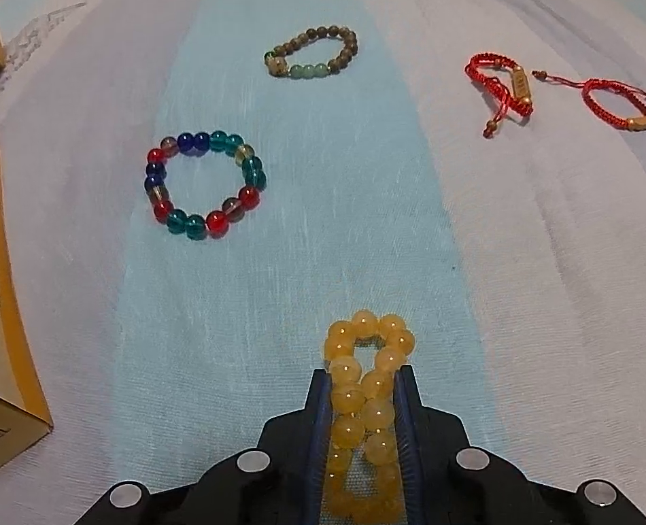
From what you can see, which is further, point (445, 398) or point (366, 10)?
point (366, 10)

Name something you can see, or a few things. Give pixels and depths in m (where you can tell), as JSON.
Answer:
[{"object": "yellow bead bracelet", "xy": [364, 356]}, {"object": "multicoloured bead bracelet", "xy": [204, 183]}, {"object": "bedspread", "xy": [568, 259], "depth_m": 0.169}]

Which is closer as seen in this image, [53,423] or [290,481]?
[290,481]

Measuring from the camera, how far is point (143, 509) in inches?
2.49

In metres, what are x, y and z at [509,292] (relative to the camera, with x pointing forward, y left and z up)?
(0.162, -0.077, -0.012)

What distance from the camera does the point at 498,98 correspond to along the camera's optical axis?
213 millimetres

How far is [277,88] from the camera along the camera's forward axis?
23.3 cm

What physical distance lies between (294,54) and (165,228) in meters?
0.151

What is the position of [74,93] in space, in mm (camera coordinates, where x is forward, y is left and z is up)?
(252, 186, 126)

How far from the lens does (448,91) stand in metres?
0.230

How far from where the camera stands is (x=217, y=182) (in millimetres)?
194

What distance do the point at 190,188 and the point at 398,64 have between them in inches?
6.07

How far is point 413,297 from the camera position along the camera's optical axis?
0.162m

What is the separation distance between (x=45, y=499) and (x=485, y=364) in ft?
0.603

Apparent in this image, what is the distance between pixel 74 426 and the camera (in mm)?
134

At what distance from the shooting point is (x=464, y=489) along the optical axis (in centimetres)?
6.9

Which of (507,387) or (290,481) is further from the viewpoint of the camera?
(507,387)

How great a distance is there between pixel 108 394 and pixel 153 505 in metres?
0.090
